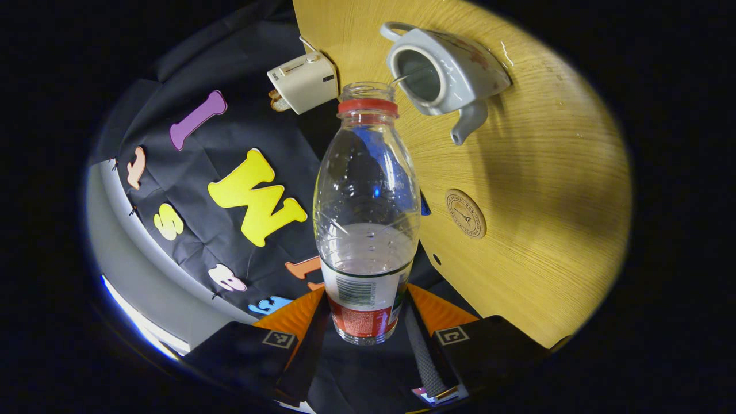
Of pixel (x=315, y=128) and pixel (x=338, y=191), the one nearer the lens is pixel (x=338, y=191).
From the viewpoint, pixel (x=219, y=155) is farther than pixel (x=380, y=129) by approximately 42.5 centimetres.
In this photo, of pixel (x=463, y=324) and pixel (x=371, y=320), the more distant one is pixel (x=371, y=320).
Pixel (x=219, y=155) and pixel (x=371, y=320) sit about 76.9 centimetres from each other.
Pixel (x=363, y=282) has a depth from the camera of 9.0 centimetres.
